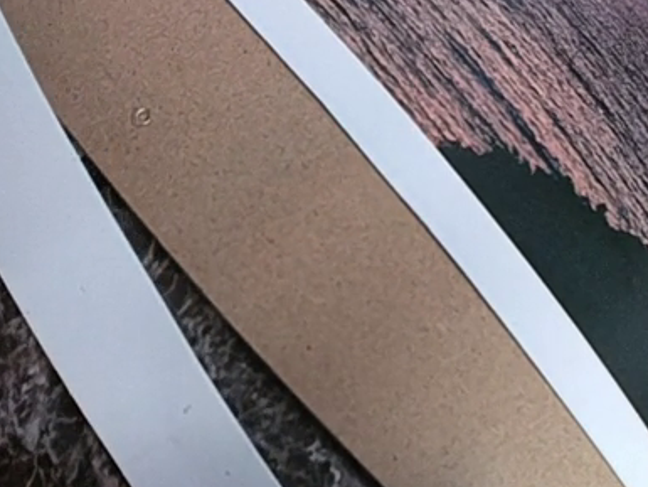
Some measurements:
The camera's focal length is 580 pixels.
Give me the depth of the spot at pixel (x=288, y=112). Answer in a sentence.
The spot at pixel (x=288, y=112) is at a depth of 121mm.
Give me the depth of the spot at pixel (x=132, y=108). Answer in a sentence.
The spot at pixel (x=132, y=108) is at a depth of 111mm.
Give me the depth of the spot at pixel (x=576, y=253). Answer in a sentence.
The spot at pixel (x=576, y=253) is at a depth of 135mm.
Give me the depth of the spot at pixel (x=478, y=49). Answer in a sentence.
The spot at pixel (x=478, y=49) is at a depth of 143mm.
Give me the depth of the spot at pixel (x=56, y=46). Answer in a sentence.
The spot at pixel (x=56, y=46) is at a depth of 110mm.
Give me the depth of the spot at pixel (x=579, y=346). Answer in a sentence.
The spot at pixel (x=579, y=346) is at a depth of 128mm.
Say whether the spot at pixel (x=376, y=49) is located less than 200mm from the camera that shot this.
Yes
